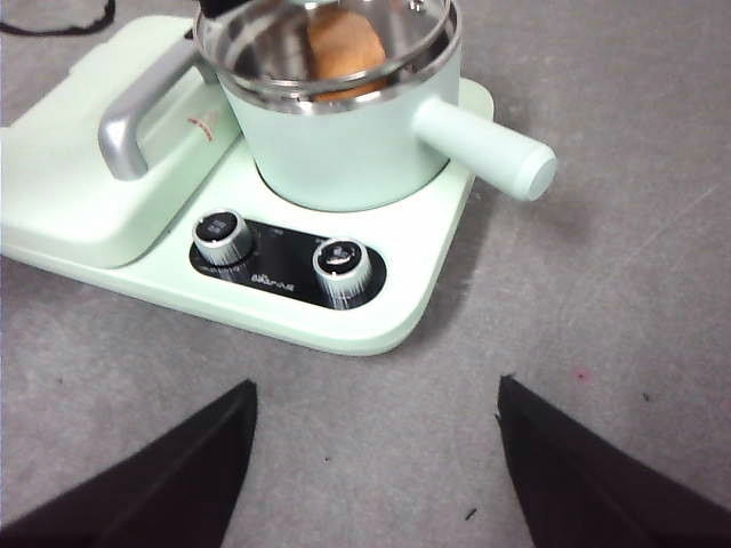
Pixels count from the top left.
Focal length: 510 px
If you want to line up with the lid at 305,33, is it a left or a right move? left
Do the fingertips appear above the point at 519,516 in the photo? yes
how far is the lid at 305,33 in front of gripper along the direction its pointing 27.6 cm
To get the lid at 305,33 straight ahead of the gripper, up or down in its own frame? up
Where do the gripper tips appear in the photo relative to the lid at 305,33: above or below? below
